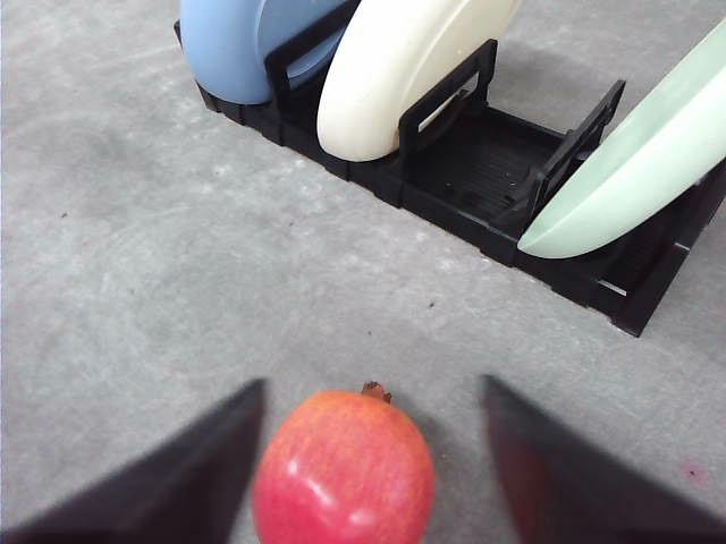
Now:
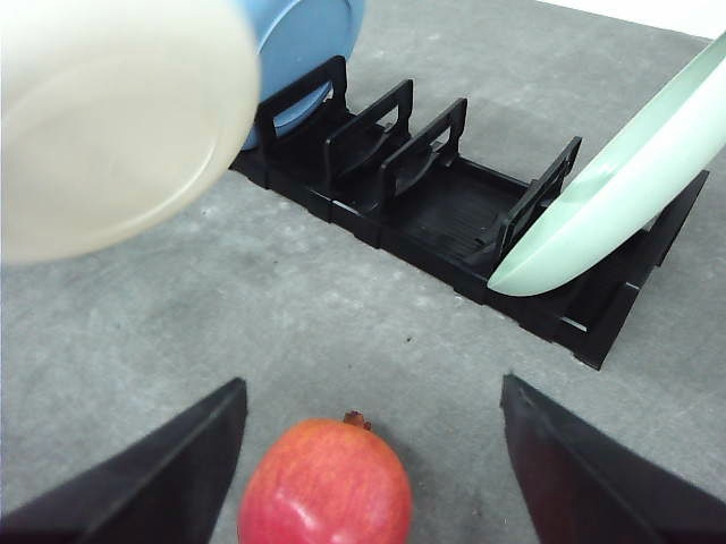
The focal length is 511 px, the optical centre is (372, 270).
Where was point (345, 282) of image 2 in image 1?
[364, 244]
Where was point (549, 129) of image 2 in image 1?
[587, 74]
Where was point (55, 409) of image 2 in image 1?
[70, 376]
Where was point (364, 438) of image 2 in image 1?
[383, 411]
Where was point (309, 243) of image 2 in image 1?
[326, 203]
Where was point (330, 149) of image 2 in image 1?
hidden
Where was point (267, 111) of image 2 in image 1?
[278, 61]
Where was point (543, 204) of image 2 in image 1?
[581, 157]
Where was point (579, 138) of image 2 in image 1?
[622, 82]
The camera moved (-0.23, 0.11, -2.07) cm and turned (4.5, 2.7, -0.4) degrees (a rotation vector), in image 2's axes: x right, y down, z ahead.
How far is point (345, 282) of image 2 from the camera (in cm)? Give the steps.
Match in image 1: (364, 244)
Lens distortion: small
With the camera's turn undone = (364, 244) rotated by (-4.5, -2.7, 0.4) degrees = (340, 284)
Parallax in x = 340 - 345 = -5 px, too small to triangulate
Depth by eye ≈ 37.5 cm
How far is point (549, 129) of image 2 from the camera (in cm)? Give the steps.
Match in image 1: (587, 74)
Lens distortion: small
With the camera's turn undone = (587, 74) rotated by (-4.5, -2.7, 0.4) degrees = (555, 123)
Parallax in x = 555 - 549 = 6 px, too small to triangulate
Depth by eye ≈ 48.3 cm
